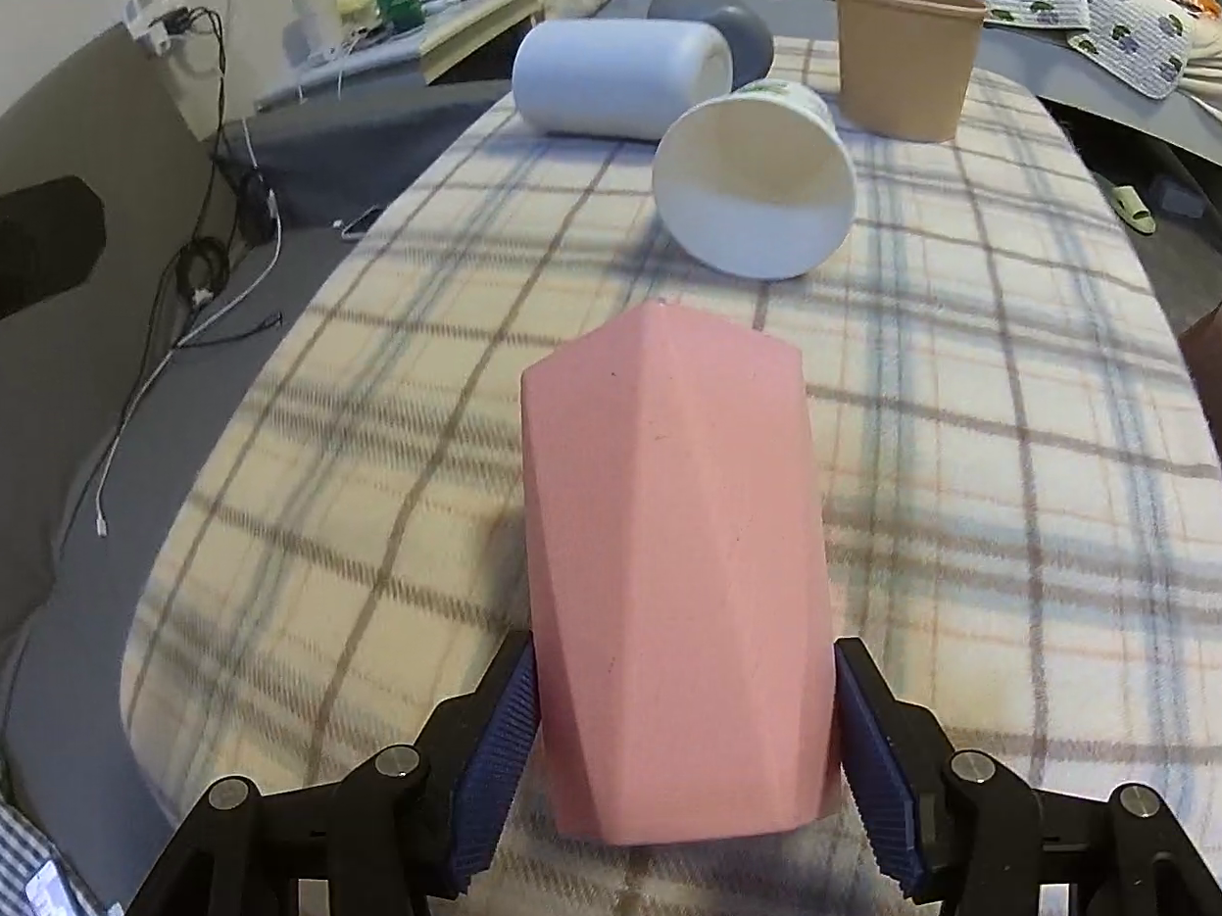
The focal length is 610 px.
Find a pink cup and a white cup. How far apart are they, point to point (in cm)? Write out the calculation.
Pink cup: at (677, 577), depth: about 9.8 cm
White cup: at (618, 77), depth: about 24.7 cm
Offset across the image: about 22.0 cm
Depth offset = 24.7 - 9.8 = 14.9 cm
Total distance = sqrt(offset across the image^2 + depth offset^2) = sqrt(22.0^2 + 14.9^2) = 26.6 cm
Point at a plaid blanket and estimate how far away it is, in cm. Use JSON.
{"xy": [981, 459], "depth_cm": 17.2}
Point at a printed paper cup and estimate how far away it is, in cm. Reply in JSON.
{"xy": [756, 185], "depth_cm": 19.1}
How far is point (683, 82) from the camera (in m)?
0.241
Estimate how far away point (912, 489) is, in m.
0.168
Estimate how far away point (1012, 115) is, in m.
0.315
